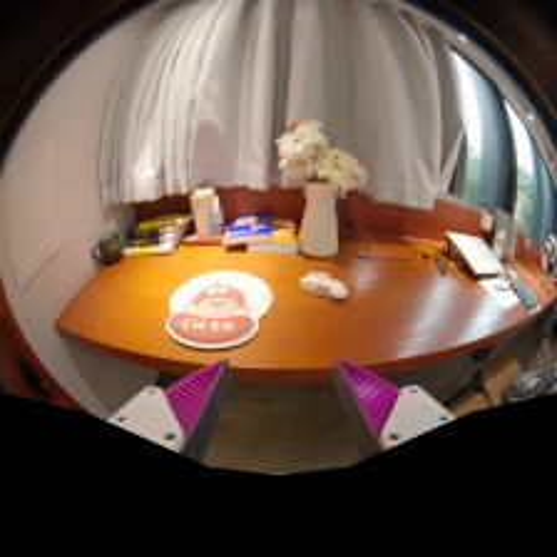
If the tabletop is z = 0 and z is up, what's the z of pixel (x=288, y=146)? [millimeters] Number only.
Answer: 309
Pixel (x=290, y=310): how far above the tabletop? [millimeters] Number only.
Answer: 0
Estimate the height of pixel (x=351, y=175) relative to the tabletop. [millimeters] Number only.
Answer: 251
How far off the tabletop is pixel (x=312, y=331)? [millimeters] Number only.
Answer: 0
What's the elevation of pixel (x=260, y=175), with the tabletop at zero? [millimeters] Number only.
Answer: 227
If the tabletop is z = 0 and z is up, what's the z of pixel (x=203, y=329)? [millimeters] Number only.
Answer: 20
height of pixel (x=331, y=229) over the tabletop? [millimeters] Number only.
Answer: 83
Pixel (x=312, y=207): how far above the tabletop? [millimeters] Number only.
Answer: 141
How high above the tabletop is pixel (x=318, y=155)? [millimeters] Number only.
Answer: 291
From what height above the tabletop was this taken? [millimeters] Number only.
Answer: 295
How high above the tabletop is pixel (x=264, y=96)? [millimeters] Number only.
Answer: 475
